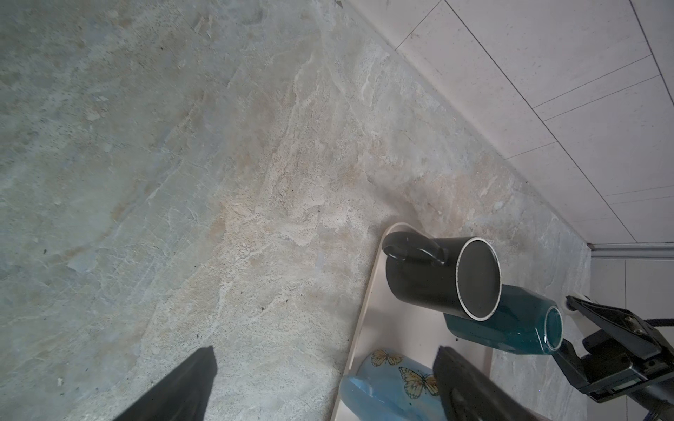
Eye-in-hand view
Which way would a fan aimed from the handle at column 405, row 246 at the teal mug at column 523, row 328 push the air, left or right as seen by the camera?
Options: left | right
right
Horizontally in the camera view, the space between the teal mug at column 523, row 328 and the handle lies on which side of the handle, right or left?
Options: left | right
right
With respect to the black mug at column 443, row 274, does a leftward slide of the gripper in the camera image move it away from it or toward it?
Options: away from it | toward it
away from it
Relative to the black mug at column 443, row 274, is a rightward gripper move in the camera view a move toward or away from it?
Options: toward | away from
toward
